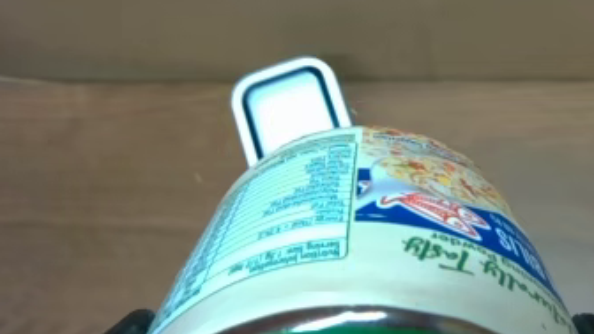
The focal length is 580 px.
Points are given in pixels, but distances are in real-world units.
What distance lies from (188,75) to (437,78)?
0.278 m

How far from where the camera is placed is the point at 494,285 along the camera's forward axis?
0.240 ft

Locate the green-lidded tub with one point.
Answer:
(354, 225)

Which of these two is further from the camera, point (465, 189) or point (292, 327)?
point (465, 189)

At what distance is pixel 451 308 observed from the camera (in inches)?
2.66

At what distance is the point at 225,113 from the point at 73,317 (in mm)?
231

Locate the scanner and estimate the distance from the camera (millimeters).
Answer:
[290,110], 488 millimeters

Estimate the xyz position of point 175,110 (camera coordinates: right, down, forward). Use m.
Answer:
(-0.125, -0.061, 0.629)

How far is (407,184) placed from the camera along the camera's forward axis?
0.299 feet

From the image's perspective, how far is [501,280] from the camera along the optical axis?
75 mm

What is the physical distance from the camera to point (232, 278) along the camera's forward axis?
0.261 feet

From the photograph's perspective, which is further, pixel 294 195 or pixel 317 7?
pixel 317 7

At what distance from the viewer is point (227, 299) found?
0.076 m

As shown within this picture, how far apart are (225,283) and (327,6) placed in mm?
448

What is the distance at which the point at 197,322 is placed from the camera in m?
0.076

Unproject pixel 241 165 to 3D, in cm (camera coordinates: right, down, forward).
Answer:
(-5.1, -0.2, 56.7)

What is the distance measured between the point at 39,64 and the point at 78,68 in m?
0.055

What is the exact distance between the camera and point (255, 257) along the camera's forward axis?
8.1cm
